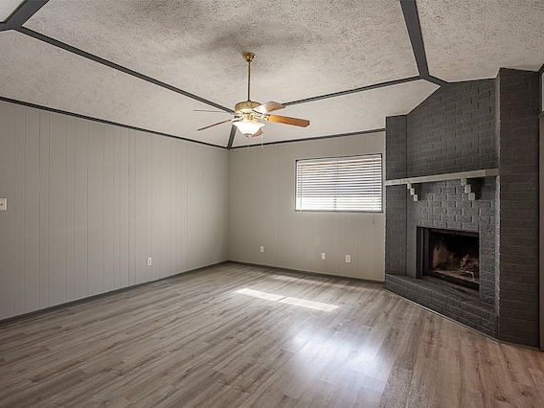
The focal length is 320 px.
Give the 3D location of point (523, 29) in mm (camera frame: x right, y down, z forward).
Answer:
(1985, -1384, 2611)

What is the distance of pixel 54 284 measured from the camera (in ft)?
12.9

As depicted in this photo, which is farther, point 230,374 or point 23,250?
point 23,250

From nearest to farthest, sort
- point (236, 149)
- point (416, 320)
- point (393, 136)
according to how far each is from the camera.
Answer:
point (416, 320) < point (393, 136) < point (236, 149)

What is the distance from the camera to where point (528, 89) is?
3256mm

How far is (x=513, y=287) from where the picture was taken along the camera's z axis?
3.26m

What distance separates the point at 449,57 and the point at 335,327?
3037 mm

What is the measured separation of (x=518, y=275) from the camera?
128 inches

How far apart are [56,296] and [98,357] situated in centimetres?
169

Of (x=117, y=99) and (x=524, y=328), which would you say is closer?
(x=524, y=328)

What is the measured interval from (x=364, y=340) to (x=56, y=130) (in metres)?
4.42

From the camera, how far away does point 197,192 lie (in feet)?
20.4

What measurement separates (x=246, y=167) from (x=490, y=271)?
460 centimetres

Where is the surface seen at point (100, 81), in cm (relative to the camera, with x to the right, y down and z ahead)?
(-203, -144, 367)

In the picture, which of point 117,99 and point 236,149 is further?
point 236,149

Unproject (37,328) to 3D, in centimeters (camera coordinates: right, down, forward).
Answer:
(-256, 137, 338)

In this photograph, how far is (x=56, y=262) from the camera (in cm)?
397

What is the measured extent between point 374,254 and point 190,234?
3.37 metres

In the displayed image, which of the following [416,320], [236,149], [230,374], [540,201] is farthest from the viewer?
[236,149]

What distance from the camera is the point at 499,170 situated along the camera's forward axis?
10.9 ft

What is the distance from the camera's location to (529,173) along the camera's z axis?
3.22 meters

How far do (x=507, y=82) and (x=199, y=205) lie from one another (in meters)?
4.99

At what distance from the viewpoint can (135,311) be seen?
396cm
